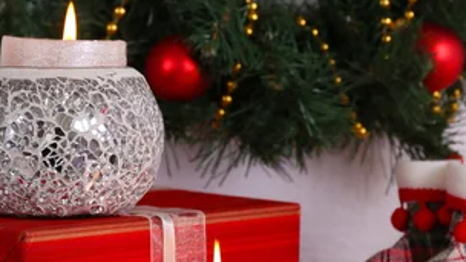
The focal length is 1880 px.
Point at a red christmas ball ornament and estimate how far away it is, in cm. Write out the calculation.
Position in the image: (442, 55)
Edges: (434, 23), (446, 88)
Apparent span = √((446 - 434)² + (88 - 23)²) = 66 px
Actual span ≈ 4.0 cm
Distance from the camera = focal length · actual span / apparent span = 1880 · 4.0 / 66 = 113.9 cm
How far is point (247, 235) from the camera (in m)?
1.009
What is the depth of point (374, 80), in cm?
114.5
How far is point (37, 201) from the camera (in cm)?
92.5
